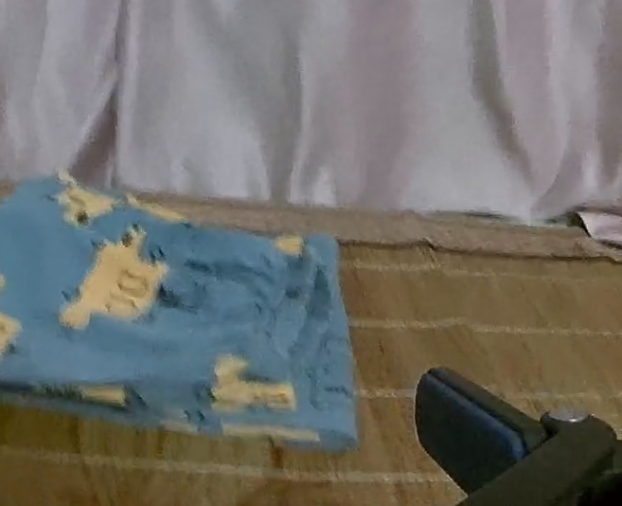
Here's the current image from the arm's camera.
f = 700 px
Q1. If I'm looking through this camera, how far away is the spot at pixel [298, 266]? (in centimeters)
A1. Approximately 38.3 centimeters.

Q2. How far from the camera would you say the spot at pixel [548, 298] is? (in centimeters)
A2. It's about 47.9 centimeters away.

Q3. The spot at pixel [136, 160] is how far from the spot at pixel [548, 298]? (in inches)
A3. They're about 12.6 inches apart.

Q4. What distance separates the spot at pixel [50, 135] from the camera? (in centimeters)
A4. The camera is 50.7 centimeters from the spot at pixel [50, 135].

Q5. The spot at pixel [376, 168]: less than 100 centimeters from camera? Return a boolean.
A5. true

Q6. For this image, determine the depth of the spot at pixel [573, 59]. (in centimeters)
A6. 51.7 centimeters or so.

